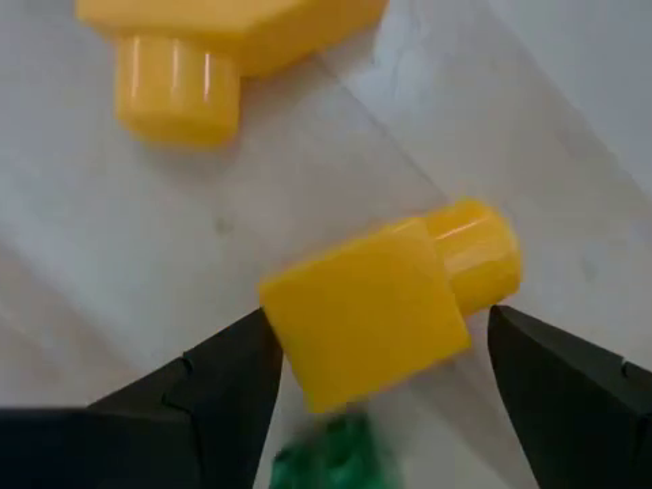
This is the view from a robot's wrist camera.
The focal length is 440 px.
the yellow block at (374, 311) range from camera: 0.09 meters
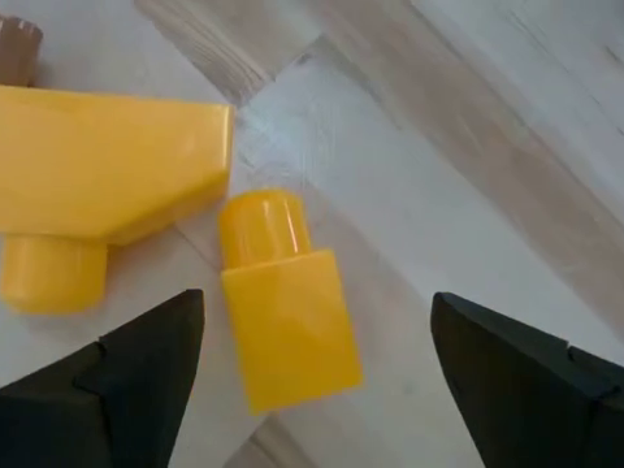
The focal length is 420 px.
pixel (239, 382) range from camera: 0.14 meters
